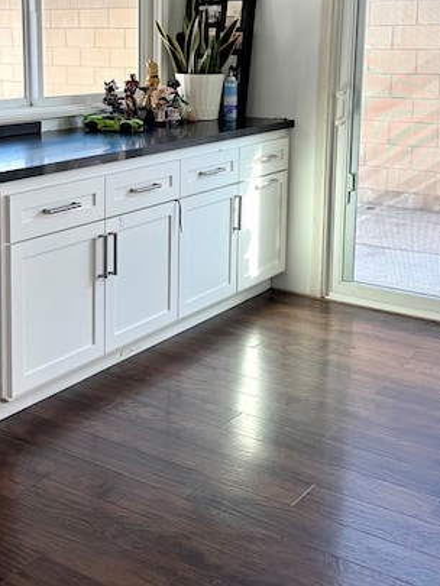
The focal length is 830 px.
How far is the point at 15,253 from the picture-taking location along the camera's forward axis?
9.09ft

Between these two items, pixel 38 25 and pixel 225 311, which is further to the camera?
pixel 225 311

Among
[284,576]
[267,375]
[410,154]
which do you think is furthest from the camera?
[410,154]

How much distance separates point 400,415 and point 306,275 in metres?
1.52

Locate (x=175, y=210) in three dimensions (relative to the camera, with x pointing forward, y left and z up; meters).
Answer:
(3.58, 0.19, 0.36)

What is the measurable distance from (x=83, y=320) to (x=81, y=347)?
0.36 feet

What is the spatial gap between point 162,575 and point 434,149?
2651mm

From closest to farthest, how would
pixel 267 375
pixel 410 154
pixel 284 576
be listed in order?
pixel 284 576 → pixel 267 375 → pixel 410 154

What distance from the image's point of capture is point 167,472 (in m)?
2.72

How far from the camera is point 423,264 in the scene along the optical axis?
4291 mm

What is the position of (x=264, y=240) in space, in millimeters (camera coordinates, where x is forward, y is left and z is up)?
(4357, -228, 278)

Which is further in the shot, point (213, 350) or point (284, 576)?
point (213, 350)

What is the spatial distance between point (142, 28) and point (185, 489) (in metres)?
2.64

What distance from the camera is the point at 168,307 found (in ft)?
12.1

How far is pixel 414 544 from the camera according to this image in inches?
95.0

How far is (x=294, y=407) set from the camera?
321 centimetres

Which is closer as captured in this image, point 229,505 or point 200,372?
point 229,505

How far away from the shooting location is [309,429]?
3.05 metres

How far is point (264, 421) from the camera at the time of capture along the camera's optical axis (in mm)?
3088

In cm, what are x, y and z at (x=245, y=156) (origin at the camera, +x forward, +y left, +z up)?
(404, -12, 67)

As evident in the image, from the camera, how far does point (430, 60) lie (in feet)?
13.2

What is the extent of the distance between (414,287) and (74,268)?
6.56 ft

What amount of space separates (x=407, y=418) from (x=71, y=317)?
4.21ft
